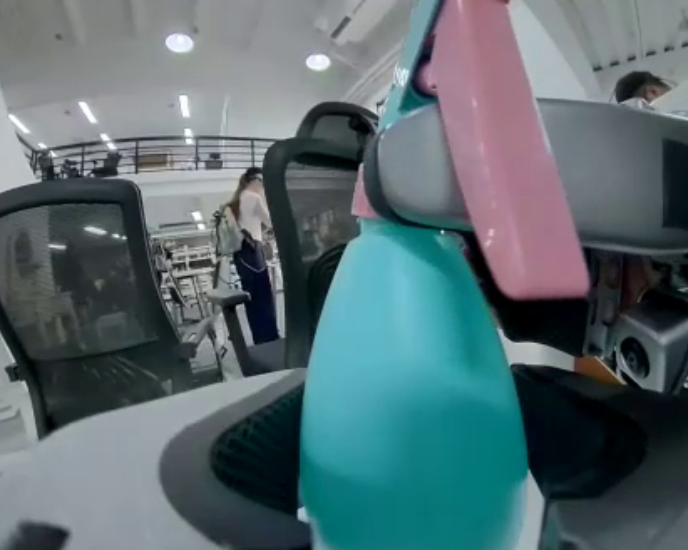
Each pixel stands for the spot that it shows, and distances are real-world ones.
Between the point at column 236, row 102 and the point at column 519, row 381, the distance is 6.470 m.
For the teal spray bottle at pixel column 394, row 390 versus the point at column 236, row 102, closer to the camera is the teal spray bottle at pixel column 394, row 390.
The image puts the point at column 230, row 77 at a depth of 4.349 m.
